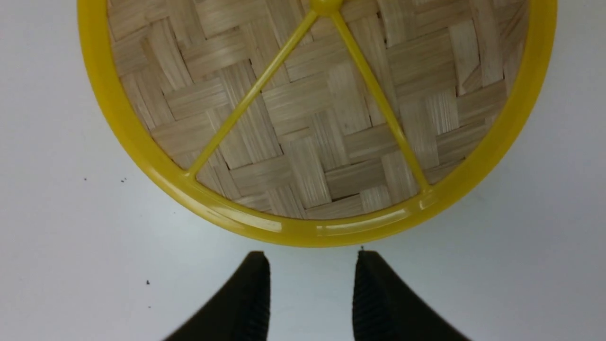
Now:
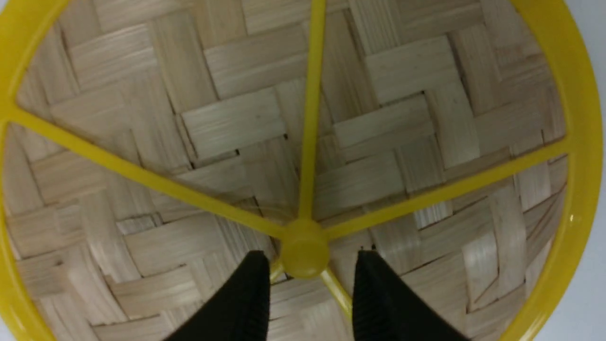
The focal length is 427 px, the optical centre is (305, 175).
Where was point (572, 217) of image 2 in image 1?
[537, 23]
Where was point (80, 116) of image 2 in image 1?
out of view
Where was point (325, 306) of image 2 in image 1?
[341, 66]
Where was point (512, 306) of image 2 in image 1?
[495, 99]
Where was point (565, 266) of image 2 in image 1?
[537, 67]
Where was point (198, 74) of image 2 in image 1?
out of view
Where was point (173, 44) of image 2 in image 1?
out of view
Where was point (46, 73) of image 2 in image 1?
out of view
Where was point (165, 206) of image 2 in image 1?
out of view
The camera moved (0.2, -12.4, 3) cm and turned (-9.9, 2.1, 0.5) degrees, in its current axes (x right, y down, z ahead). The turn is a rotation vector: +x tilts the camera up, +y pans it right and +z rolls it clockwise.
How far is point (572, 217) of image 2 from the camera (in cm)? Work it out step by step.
Match in image 1: (537, 23)
Lens distortion: small
Without the rotation = (537, 23) rotated by (9.9, -2.1, -0.5) degrees = (533, -65)
Shift in y = -65 - 217 = -282 px
Pixels from centre = -65 - 175 = -240 px
Depth = (focal length * move down - pixels from centre * move ahead) / shift = (427 * (-12.4) - (-240) * 3) / (-282) = (-5294.8 - (-720)) / (-282) = -4574.8 / (-282) = 16.2 cm
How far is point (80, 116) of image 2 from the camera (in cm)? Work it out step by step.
Match in image 1: out of view, so can't triangulate
Estimated depth ≈ 13.5 cm
